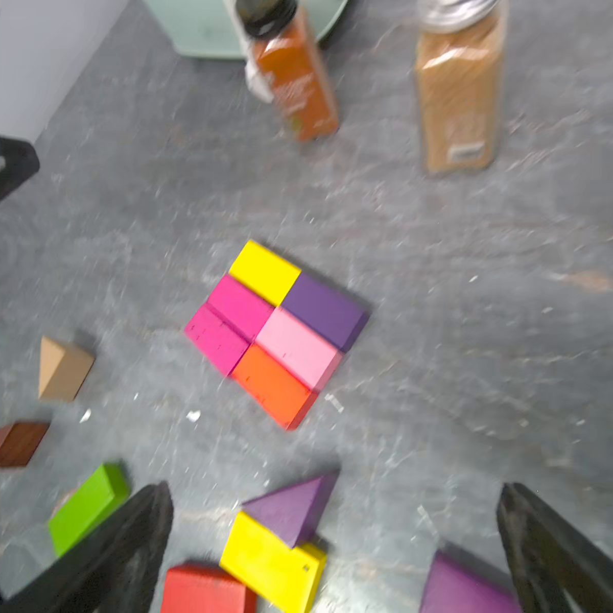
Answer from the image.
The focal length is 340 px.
The horizontal offset in the image from the tool tip to the rectangle at (291,343) is 3 cm left.
Along the tool axis, the yellow brick at (278,571) sits beyond the tool tip by 5 cm.
Measured against the claw, the slab at (319,305) lies left.
Along the tool axis, the slab at (319,305) sits beyond the tool tip by 16 cm.
The side-to-side move that centers the gripper on the yellow brick at (278,571) is 3 cm left.
